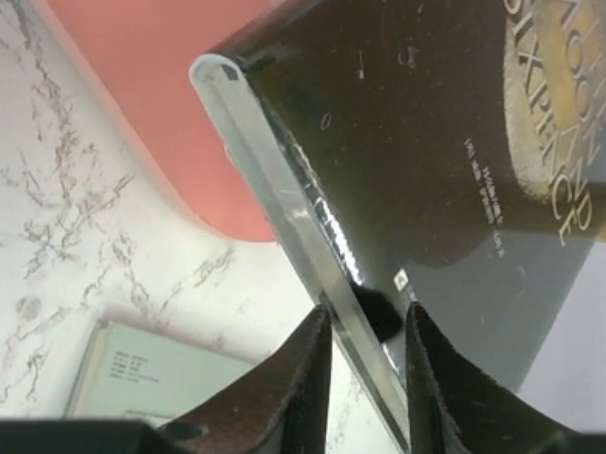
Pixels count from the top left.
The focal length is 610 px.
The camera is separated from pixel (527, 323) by 20.2 cm.
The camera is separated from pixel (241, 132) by 12.6 cm.
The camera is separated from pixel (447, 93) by 15.9 cm.
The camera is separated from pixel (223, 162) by 39.5 cm.
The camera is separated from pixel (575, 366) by 59.3 cm.
